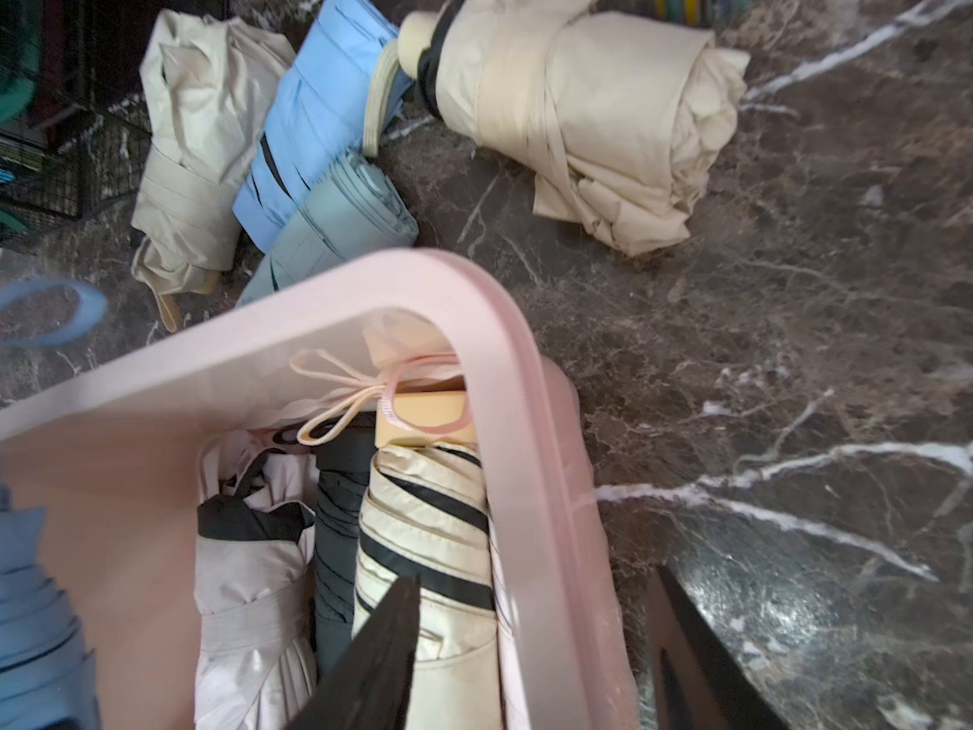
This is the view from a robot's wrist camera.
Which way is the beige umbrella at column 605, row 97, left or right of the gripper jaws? right
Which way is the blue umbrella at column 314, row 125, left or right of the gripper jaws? left
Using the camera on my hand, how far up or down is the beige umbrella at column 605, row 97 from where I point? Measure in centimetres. 10.4 up
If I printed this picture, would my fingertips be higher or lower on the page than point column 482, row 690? higher
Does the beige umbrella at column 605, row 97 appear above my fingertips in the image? yes
